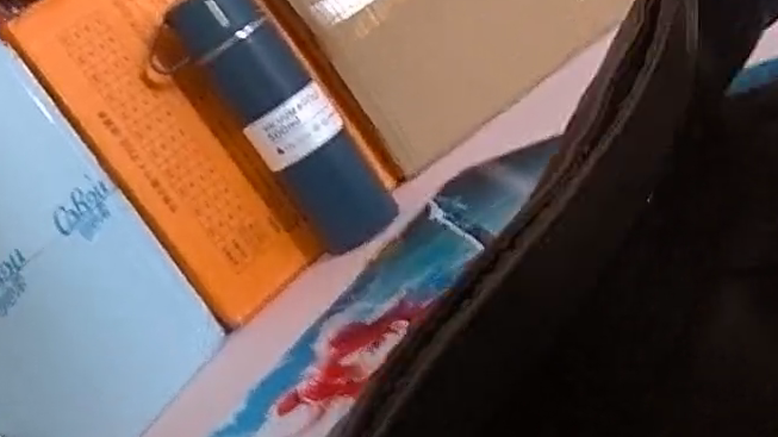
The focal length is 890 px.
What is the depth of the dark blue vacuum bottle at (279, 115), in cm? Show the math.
Actual size ~ 6.4 cm
Opposite edges: (249, 138), (318, 86)
Size in the image = sqrt((318 - 249)**2 + (138 - 86)**2) = 86 px
Depth = focal length * actual size / size in the image = 890 * 6.4 / 86 = 66.2 cm
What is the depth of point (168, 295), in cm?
64.7
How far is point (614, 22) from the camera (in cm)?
74.0
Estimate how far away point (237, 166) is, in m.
0.684
